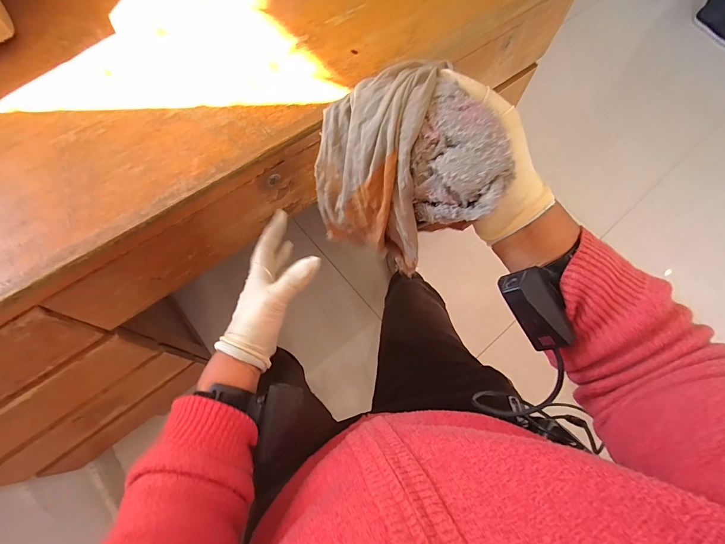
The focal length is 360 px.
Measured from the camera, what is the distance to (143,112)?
1.382ft

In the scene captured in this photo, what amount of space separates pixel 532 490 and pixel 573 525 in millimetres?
25

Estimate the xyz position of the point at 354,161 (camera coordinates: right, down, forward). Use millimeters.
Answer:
(-6, -85, 277)

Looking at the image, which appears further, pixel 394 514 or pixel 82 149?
pixel 82 149

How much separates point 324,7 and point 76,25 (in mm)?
332

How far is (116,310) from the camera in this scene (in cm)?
46.8

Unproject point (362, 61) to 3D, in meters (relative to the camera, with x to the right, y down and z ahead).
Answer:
(0.000, -0.276, 0.472)

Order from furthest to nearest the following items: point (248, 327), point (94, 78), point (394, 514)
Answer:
point (94, 78) → point (248, 327) → point (394, 514)

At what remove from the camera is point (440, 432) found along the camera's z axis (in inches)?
11.05

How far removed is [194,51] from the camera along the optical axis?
464 mm

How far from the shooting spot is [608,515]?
18.0 centimetres

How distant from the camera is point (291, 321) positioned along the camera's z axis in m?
1.193

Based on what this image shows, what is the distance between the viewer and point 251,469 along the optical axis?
0.327m

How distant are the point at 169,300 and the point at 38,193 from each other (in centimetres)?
59.0

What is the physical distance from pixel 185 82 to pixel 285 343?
80.8cm

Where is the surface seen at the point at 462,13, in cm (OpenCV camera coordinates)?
(14.2, -36.9, 51.4)

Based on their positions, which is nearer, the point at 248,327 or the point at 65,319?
the point at 248,327

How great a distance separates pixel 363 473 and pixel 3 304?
360mm

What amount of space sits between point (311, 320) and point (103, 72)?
2.798 feet

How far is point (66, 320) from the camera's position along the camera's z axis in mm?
426

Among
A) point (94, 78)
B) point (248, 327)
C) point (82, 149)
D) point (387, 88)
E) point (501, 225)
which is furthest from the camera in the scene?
point (94, 78)

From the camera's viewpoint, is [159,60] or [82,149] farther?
[159,60]

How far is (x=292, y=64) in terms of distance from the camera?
0.469 meters
